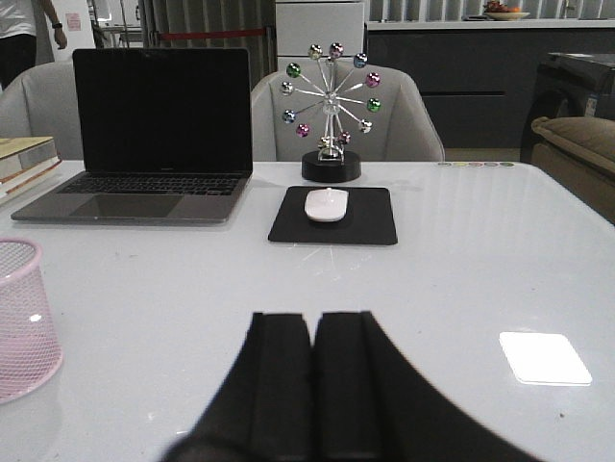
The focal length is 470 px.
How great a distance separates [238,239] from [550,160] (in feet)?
4.11

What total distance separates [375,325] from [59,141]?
1.25 meters

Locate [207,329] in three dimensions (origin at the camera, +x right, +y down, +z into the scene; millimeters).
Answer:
(-89, 100, 431)

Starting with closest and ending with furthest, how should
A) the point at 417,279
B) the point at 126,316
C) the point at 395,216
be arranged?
1. the point at 126,316
2. the point at 417,279
3. the point at 395,216

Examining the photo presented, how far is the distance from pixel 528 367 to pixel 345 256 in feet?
0.75

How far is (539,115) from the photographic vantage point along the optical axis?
1.91 m

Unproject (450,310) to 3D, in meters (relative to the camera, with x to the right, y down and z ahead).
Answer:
(0.138, 0.086, 0.450)

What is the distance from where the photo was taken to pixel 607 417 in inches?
13.08

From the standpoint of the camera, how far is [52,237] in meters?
0.61

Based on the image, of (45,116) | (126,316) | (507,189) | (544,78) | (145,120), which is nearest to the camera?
(126,316)

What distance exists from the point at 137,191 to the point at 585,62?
165.5cm

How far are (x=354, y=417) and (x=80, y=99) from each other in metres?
0.85

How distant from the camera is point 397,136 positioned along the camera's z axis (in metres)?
0.98

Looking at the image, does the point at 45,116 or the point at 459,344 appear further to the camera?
the point at 45,116

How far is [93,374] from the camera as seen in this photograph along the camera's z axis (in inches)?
14.97

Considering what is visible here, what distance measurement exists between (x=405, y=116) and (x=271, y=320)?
2.976 feet

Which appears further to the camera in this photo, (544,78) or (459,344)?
(544,78)

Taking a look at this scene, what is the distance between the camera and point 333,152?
800 mm

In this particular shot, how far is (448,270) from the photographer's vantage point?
20.41 inches

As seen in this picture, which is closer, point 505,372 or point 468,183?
point 505,372

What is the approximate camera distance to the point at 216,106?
78.7cm

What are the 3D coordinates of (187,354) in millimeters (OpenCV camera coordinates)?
(-98, 113, 399)

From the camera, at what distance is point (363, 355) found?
0.325ft
